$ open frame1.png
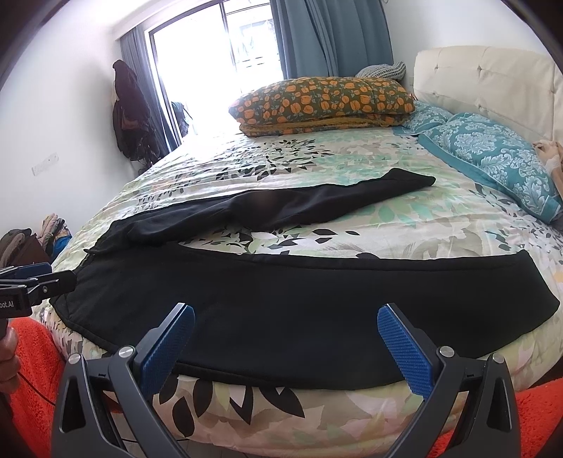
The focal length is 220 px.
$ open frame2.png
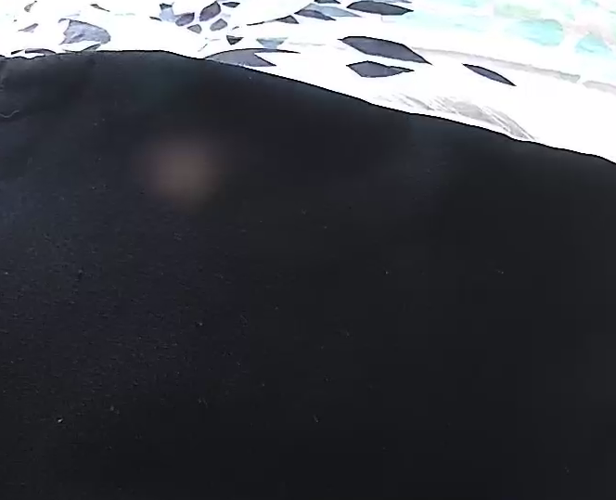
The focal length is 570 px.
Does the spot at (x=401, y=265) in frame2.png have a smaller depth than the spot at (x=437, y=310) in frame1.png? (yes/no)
yes

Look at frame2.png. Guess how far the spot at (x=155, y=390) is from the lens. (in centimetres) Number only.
10.9

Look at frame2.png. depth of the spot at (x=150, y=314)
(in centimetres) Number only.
11.9

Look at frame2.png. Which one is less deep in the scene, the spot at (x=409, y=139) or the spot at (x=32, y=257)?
spot at (x=32, y=257)

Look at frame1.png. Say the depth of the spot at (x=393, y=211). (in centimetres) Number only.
36.3

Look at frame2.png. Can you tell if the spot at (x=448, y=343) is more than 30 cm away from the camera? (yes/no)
no

